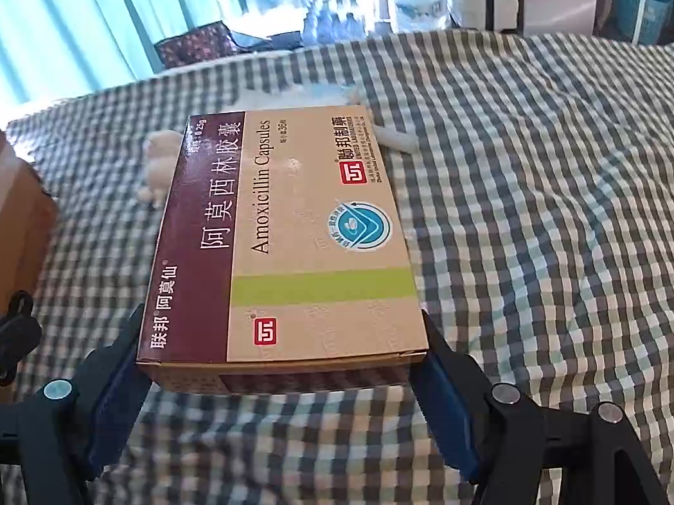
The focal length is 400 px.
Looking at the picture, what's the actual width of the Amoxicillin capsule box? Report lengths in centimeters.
That'd be about 7.3cm.
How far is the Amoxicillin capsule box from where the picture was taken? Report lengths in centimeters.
It's 11.4cm away.
